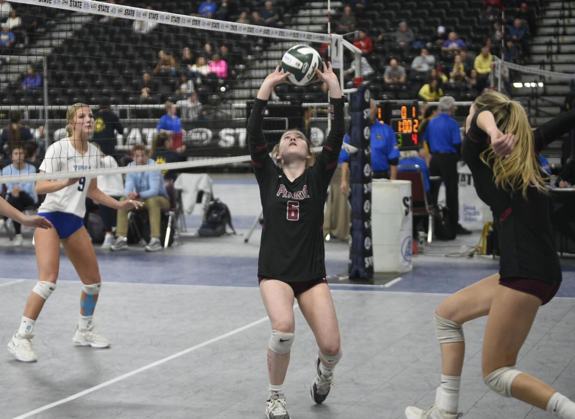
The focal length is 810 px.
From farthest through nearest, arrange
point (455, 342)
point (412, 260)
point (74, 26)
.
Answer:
point (74, 26) → point (412, 260) → point (455, 342)

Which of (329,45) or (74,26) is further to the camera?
(74,26)

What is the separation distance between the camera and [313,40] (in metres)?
8.41

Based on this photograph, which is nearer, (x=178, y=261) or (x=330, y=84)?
(x=330, y=84)

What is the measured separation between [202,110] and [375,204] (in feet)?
10.7

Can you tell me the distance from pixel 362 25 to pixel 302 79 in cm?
1841

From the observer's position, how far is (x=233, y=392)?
5266 mm

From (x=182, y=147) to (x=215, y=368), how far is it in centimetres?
516

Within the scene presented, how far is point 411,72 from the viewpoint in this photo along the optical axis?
2070cm

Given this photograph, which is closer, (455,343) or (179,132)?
(455,343)

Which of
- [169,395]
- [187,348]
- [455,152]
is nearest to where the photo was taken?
[169,395]

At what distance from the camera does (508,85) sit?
691 inches

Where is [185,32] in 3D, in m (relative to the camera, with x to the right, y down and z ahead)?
(-2.40, -4.14, 19.02)

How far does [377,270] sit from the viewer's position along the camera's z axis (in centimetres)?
973

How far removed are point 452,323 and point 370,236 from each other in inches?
194

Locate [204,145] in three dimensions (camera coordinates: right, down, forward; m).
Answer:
(-1.63, -1.25, 15.95)

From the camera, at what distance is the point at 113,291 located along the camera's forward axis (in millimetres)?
8852

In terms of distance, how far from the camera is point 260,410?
4898 millimetres

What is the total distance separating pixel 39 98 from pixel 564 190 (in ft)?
41.2

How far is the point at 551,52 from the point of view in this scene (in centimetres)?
2136

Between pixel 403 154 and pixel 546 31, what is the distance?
40.6 ft

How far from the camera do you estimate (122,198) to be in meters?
12.5

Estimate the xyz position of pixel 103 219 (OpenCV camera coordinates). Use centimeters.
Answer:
(-281, 15, 1242)
